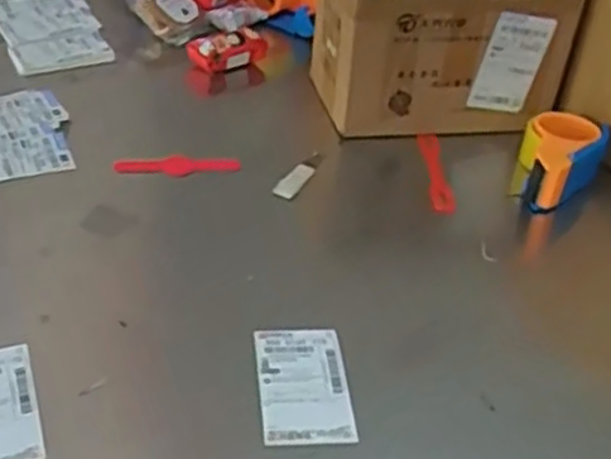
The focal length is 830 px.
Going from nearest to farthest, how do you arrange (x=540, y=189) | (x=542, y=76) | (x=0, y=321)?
1. (x=0, y=321)
2. (x=540, y=189)
3. (x=542, y=76)

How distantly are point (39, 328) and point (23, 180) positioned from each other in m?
0.239

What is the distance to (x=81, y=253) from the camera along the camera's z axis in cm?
81.9

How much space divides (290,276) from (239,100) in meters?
0.388

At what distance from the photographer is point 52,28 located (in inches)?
45.20

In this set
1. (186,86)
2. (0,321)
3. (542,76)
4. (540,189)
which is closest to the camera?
(0,321)

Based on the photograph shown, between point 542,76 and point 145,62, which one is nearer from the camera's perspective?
point 542,76

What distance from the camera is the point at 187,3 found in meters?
1.175

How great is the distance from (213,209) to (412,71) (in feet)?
0.966

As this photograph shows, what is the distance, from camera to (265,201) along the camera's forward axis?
35.76 inches

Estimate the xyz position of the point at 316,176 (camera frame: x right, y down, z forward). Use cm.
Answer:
(1.2, -6.2, 96.0)

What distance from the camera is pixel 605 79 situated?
0.982 metres

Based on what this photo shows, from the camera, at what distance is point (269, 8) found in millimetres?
1245

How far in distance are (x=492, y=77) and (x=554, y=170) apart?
0.523 ft

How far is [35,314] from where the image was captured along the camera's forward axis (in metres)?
0.751

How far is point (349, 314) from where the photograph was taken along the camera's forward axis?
814 millimetres

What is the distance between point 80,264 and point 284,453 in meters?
0.291

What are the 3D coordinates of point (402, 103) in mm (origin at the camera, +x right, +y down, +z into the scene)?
(117, -154, 1006)

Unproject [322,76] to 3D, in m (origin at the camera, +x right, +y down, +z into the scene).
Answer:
(0.022, -0.195, 1.053)

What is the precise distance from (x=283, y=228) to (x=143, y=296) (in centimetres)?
18.2

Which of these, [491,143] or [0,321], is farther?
[491,143]

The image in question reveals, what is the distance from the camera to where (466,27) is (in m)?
0.953

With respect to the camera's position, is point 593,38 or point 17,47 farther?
point 17,47
